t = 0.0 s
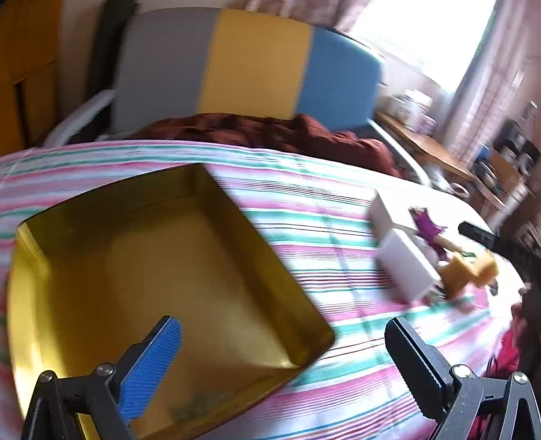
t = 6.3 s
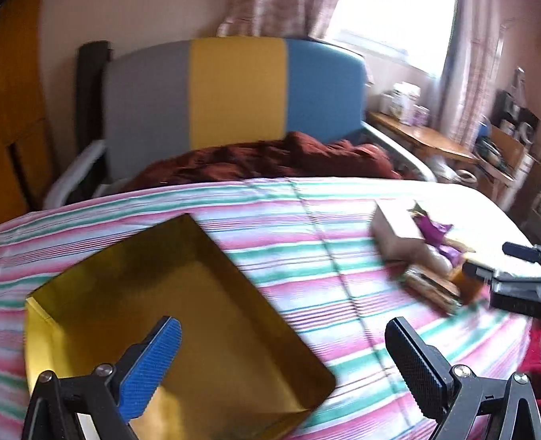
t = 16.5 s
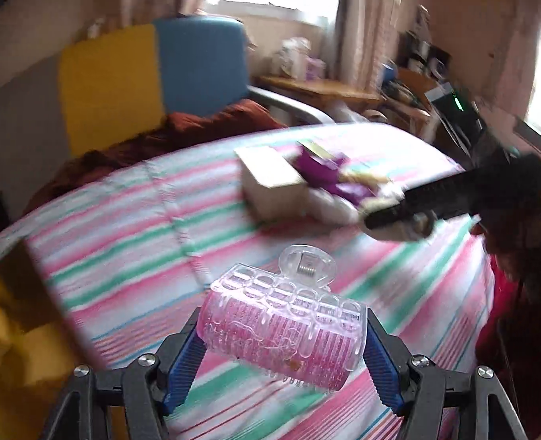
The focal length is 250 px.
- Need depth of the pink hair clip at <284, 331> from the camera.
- 8.4 cm
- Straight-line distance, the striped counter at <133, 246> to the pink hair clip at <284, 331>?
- 23.2 cm
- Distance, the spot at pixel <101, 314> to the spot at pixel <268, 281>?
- 18.5 cm
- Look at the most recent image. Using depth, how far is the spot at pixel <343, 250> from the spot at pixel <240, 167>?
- 17.6 cm
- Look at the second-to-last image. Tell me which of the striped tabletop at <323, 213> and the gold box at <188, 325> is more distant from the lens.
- the striped tabletop
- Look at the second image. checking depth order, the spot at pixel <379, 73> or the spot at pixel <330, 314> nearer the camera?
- the spot at pixel <330, 314>
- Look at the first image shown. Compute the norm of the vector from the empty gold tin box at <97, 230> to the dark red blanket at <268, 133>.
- 67.2 cm
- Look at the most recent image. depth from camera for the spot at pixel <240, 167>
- 33.1 cm
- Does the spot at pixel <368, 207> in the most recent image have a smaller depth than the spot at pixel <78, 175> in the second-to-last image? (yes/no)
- yes
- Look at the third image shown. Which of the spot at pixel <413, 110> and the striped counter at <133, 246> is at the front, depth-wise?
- the striped counter at <133, 246>
